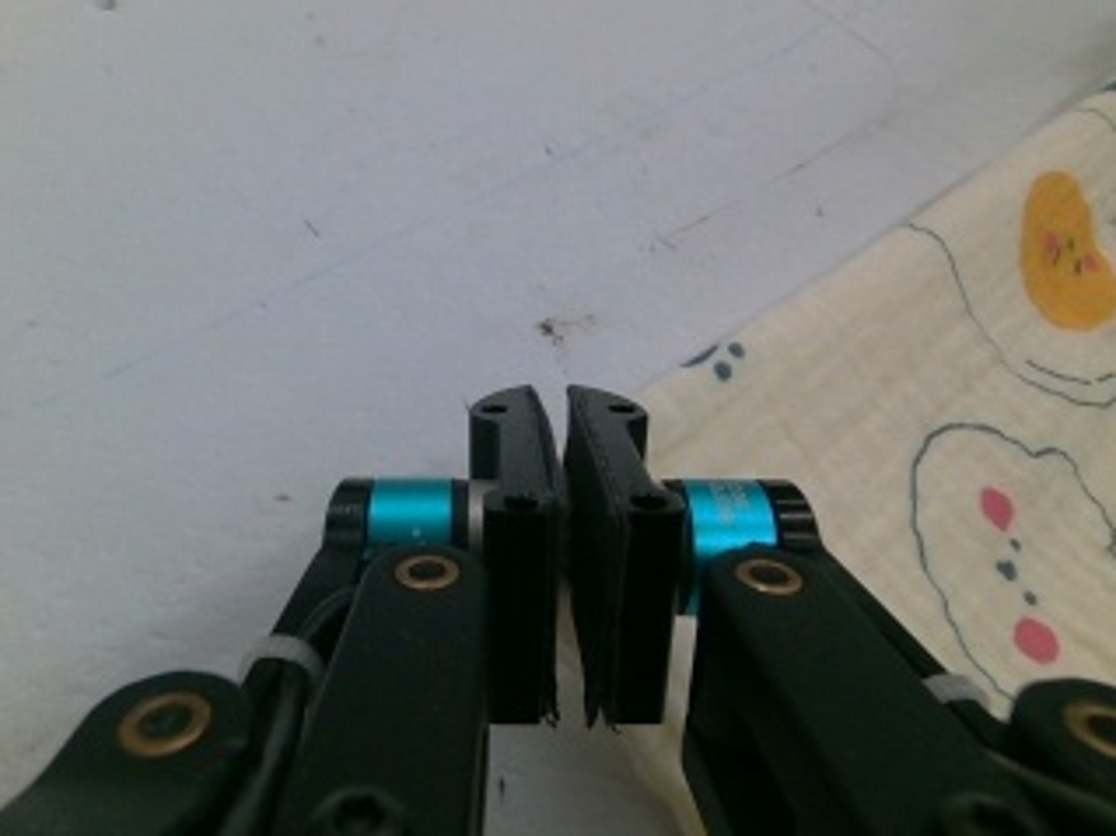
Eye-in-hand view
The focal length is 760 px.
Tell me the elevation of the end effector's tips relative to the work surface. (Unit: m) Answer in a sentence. The fingertips are 0.027 m off the work surface.
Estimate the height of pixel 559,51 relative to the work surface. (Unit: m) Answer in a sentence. Measured up from the work surface, pixel 559,51 is at 0.000 m.
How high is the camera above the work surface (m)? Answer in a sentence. The camera is 0.123 m above the work surface.
